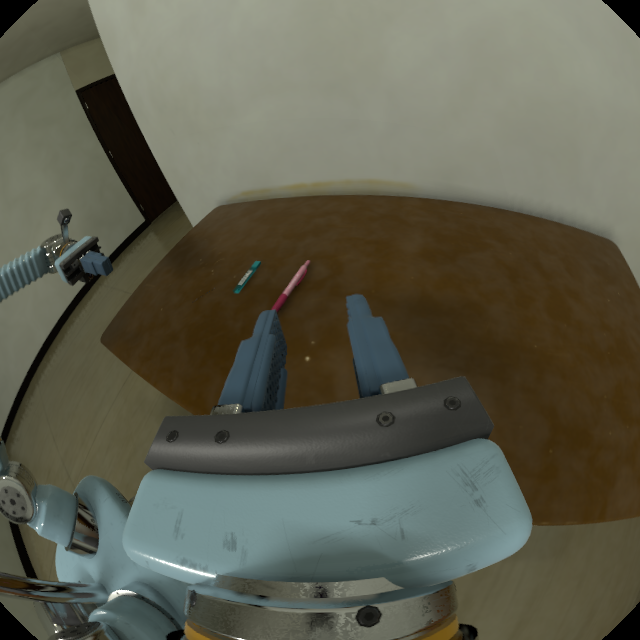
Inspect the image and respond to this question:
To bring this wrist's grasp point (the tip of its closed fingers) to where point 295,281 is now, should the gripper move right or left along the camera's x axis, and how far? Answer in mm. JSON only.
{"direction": "left", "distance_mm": 38}

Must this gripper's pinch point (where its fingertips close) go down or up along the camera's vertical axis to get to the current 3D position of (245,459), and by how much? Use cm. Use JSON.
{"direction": "down", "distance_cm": 3.2}

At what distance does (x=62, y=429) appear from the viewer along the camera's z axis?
0.907m

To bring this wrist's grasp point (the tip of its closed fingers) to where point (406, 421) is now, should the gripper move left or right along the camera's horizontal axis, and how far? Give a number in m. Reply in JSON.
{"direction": "right", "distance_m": 0.024}

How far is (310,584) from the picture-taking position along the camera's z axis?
0.025m

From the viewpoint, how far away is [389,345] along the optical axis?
0.098 metres

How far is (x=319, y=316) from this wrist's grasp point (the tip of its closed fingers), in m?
0.221

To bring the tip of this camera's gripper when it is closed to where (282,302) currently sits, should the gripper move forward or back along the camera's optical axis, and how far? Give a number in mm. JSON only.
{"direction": "forward", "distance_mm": 245}

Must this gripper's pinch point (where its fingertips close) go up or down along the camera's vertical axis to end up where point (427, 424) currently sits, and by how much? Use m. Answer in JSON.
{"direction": "down", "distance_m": 0.023}

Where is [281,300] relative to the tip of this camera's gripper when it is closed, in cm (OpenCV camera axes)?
(-5.7, -3.2, 24.5)

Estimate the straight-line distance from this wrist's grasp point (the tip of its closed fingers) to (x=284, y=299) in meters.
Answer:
0.256

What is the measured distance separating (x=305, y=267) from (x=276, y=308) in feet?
0.320

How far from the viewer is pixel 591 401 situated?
18.3cm

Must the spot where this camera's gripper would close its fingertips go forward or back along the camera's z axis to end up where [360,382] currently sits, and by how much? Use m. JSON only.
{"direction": "back", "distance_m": 0.067}

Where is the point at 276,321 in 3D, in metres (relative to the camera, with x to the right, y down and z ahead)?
(-0.024, 0.001, 0.142)

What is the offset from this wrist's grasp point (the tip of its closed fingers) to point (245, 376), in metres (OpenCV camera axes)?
(-0.027, 0.021, -0.056)

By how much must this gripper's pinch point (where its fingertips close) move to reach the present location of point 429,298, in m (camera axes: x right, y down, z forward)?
(0.161, -0.033, 0.194)

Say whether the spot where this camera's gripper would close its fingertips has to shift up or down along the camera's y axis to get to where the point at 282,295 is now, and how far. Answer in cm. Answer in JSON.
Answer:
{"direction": "up", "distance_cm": 4.0}
